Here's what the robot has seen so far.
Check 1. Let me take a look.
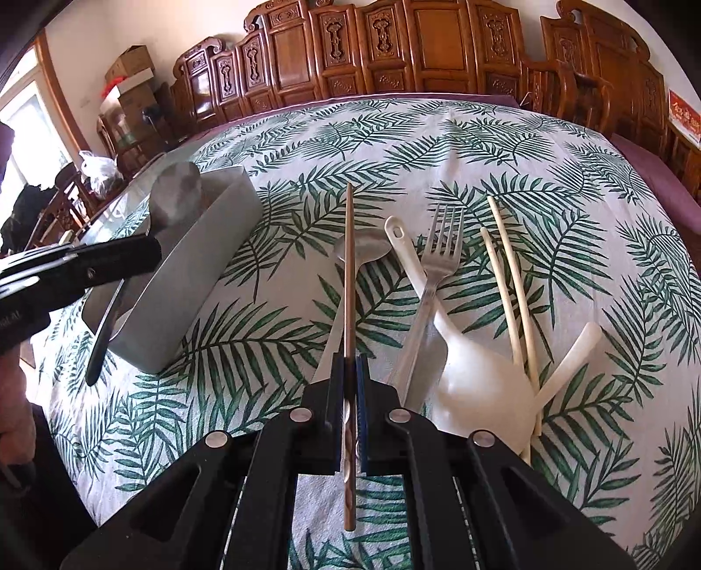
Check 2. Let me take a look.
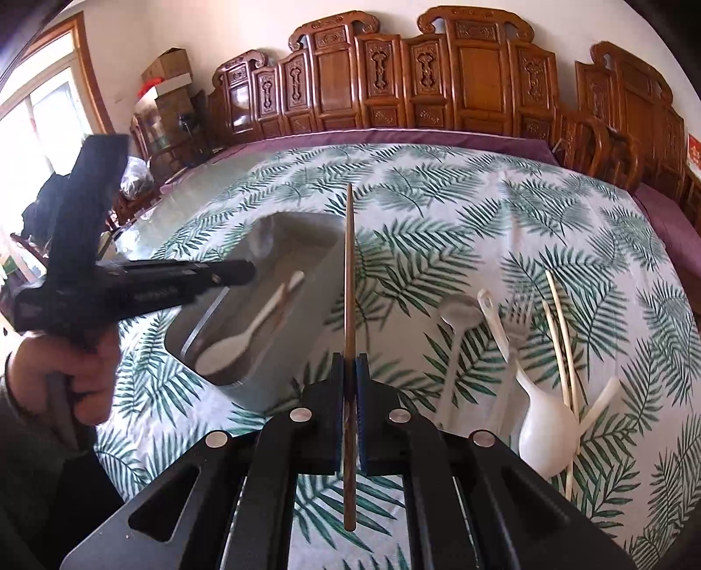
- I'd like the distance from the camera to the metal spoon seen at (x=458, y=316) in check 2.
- Around 0.235 metres.
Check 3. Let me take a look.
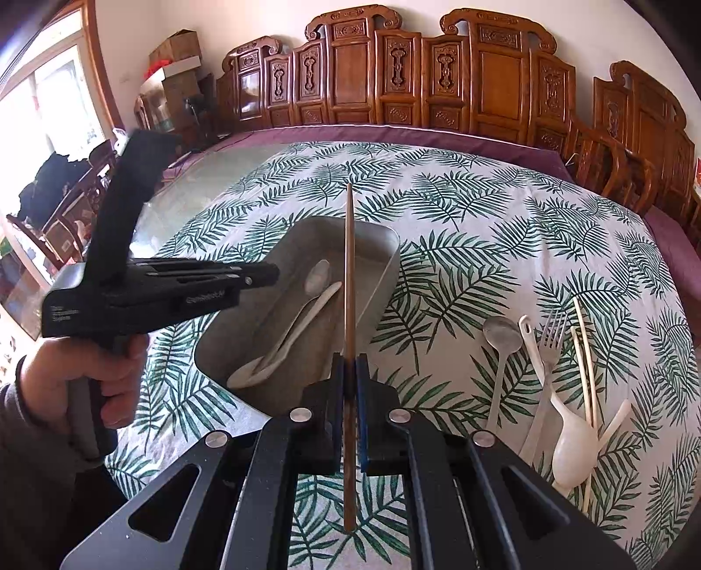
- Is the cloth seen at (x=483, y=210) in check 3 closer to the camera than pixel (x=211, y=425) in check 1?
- No.
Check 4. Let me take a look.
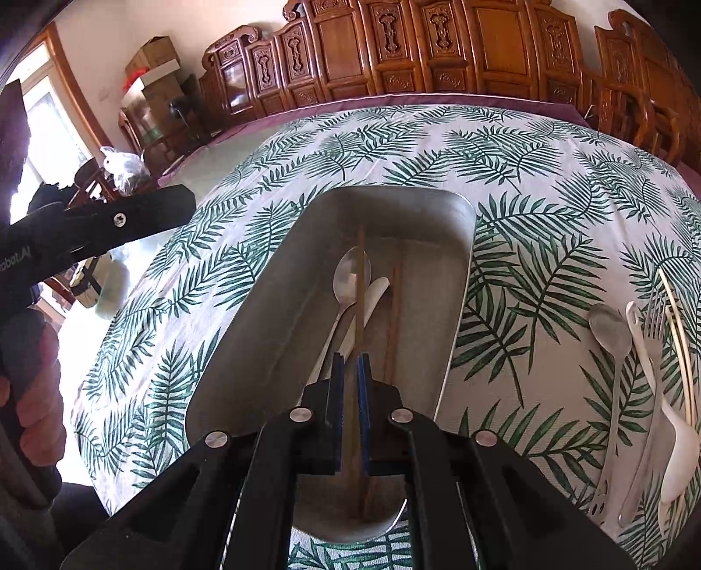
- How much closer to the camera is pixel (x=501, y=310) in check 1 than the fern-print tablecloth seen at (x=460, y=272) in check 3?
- 0.136 metres.
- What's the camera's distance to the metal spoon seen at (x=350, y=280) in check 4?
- Around 0.196 metres.
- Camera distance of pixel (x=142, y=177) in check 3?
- Around 0.091 metres.
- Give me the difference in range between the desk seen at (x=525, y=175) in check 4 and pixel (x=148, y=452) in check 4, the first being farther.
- Around 0.077 metres.
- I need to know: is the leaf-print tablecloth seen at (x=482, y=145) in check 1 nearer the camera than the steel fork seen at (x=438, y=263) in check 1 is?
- No.
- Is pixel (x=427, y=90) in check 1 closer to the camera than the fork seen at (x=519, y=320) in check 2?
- No.
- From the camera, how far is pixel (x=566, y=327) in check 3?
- Around 0.221 metres.
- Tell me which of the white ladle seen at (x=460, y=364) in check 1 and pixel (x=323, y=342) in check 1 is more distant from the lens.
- Pixel (x=323, y=342) in check 1.
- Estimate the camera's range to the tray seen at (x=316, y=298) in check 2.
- Around 0.233 metres.
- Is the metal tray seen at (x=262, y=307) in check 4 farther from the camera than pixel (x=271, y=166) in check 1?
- No.
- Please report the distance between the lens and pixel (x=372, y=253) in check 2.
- Around 0.313 metres.
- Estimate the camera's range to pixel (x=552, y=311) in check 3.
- Around 0.236 metres.
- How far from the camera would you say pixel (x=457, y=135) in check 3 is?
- Around 0.899 metres.
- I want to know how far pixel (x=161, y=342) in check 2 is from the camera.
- Around 0.281 metres.
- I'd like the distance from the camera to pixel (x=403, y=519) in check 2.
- Around 0.133 metres.
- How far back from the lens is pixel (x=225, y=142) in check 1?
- Around 0.518 metres.
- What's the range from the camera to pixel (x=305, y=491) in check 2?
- Around 0.157 metres.
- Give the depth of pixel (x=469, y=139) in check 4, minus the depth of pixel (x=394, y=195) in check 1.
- 0.075 metres.
